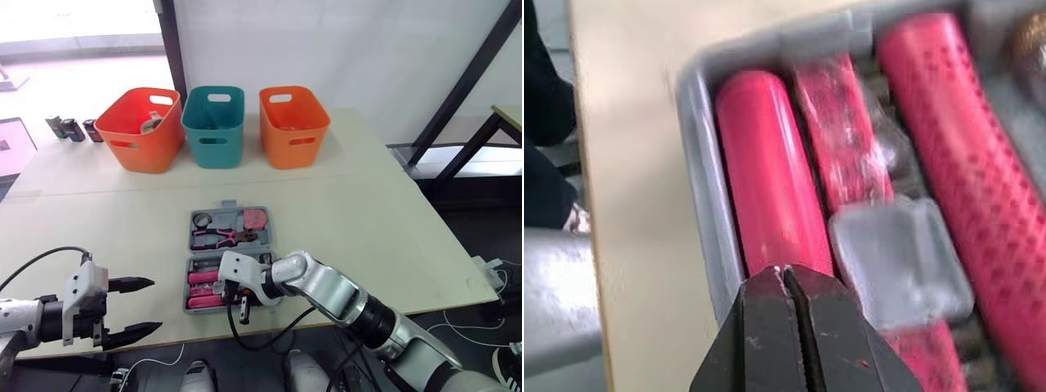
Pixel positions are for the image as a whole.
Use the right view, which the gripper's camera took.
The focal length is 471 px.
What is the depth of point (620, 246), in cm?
14.8
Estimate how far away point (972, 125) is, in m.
0.120
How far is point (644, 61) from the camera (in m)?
0.171
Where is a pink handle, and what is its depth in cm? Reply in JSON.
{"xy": [772, 172], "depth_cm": 12.2}
